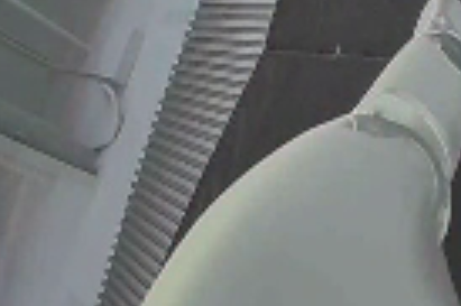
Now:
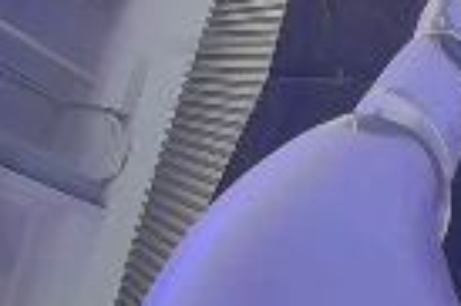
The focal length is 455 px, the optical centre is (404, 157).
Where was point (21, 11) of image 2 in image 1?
out of view
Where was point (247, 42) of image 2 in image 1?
[243, 14]
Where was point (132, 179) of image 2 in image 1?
[125, 148]
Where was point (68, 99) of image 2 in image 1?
[63, 66]
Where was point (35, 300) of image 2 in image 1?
[26, 267]
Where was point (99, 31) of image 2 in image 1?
out of view
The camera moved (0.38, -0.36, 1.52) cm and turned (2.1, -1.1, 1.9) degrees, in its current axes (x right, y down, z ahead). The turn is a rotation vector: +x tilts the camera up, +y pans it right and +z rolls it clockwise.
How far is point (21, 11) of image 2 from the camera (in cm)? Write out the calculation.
In image 1: out of view, so can't triangulate
Estimated depth ≈ 145.2 cm
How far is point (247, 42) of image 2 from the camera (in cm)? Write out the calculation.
In image 1: (243, 14)
Lens distortion: too large to triangulate
Estimated depth ≈ 128.0 cm
